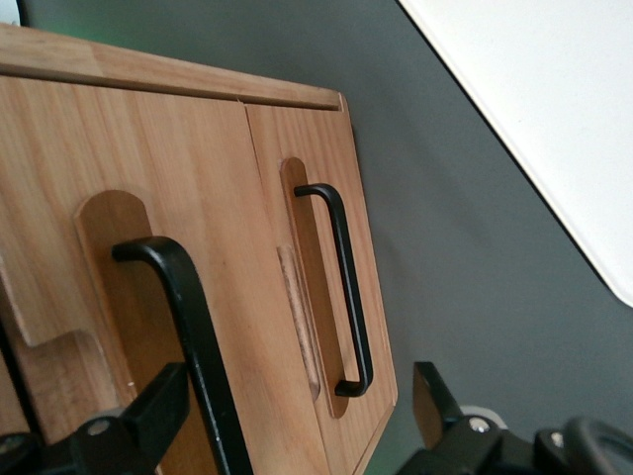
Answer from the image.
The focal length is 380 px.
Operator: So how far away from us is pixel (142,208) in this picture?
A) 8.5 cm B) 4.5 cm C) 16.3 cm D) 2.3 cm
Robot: C) 16.3 cm
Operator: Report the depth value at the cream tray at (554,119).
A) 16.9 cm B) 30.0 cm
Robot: B) 30.0 cm
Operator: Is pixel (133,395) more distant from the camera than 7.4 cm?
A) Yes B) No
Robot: A) Yes
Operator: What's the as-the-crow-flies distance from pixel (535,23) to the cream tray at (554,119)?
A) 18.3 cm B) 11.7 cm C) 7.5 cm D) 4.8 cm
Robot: C) 7.5 cm
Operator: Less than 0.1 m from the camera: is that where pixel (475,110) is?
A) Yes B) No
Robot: B) No
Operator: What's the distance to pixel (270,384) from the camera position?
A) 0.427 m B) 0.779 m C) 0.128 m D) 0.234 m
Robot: D) 0.234 m
